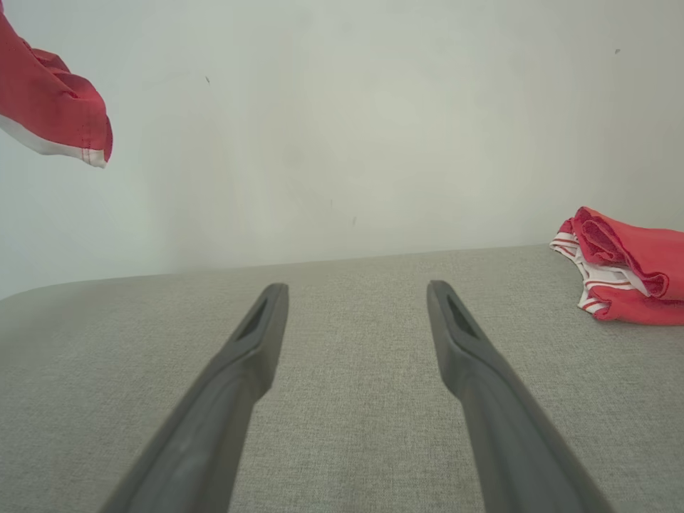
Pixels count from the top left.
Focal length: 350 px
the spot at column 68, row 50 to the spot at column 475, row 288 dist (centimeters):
71
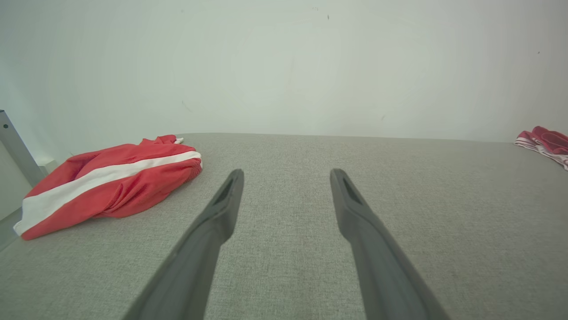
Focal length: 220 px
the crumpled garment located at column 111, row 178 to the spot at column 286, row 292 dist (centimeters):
25
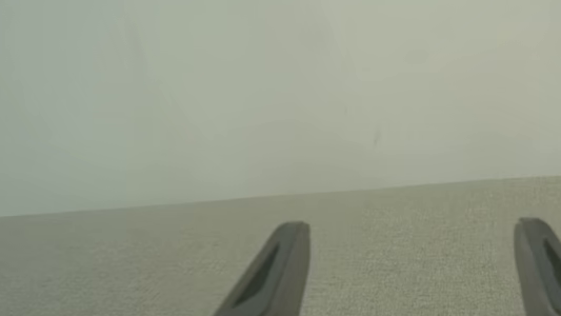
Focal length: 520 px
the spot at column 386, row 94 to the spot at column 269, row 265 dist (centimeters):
53
